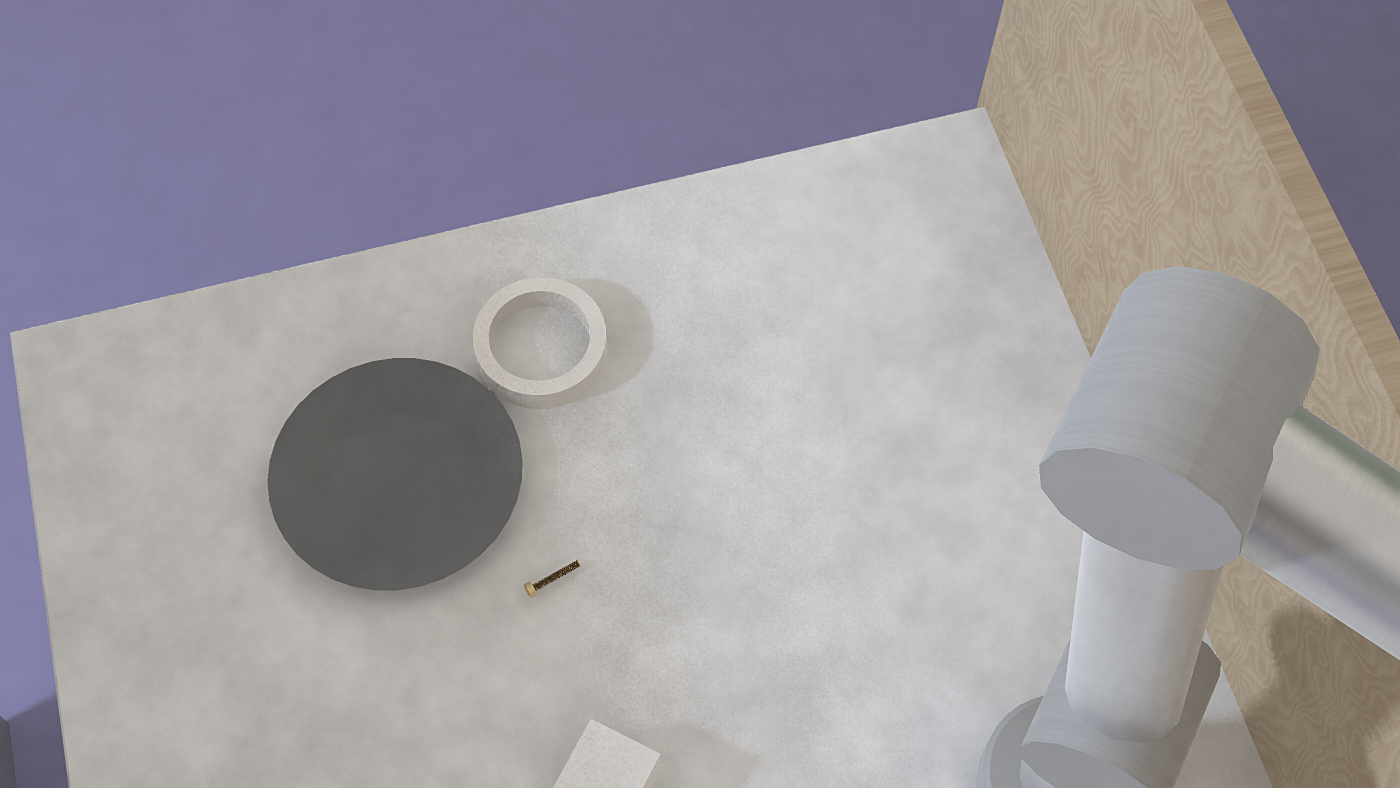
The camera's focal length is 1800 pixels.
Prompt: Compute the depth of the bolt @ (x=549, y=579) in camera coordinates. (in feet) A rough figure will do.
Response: 4 feet.

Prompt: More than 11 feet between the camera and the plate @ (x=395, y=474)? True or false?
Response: False.

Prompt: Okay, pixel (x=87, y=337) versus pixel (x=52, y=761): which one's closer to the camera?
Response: Pixel (x=87, y=337).

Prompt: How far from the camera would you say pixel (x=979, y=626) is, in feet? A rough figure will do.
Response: 4 feet.

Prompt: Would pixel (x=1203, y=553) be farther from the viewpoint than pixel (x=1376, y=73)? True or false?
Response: False.

